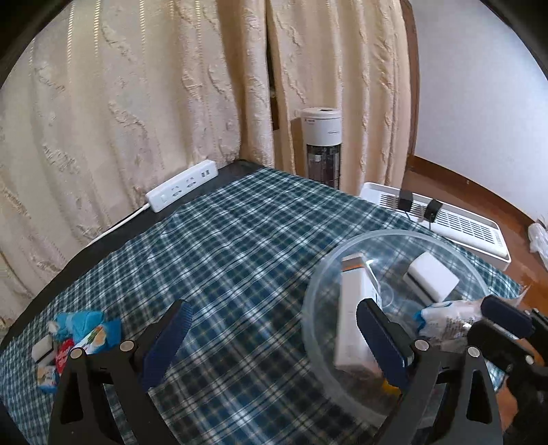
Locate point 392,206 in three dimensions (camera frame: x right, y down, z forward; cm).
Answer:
(33.2, -9.7, 53.2)

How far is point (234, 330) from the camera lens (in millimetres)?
204

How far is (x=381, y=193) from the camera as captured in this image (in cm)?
59.1

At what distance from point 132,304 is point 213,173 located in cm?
36.3

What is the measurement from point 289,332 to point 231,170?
17.11 inches

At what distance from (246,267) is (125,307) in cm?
19.1

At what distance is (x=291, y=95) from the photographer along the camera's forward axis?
0.525 meters

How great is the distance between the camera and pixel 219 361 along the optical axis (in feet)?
0.590

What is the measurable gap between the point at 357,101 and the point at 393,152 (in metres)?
0.502

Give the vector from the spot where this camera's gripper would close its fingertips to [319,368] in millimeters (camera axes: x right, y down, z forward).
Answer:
(34, 64, 9)

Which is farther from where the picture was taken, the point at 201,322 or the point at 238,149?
the point at 238,149

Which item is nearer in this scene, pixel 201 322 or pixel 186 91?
pixel 201 322

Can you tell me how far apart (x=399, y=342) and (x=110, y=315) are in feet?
1.113

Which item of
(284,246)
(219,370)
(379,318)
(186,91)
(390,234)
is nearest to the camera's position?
(379,318)

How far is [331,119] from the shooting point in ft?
1.584

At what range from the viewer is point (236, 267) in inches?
10.59

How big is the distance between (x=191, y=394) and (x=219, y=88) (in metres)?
0.572

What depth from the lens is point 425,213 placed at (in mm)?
468

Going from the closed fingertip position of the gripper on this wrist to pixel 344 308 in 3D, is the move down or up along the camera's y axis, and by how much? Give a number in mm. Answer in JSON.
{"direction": "down", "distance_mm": 19}

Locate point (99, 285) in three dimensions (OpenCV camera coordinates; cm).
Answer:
(-30.9, 8.0, 26.9)

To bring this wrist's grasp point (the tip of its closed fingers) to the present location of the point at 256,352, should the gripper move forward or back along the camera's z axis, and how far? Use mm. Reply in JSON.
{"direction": "forward", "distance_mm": 55}

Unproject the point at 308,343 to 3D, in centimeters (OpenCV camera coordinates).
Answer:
(2.7, 8.5, 15.8)

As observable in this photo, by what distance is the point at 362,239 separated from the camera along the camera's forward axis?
0.238 metres

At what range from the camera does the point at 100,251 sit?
1.105ft

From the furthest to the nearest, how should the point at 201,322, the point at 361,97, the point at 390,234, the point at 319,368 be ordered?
the point at 361,97 > the point at 390,234 > the point at 201,322 > the point at 319,368

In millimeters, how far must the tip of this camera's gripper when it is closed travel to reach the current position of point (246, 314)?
103
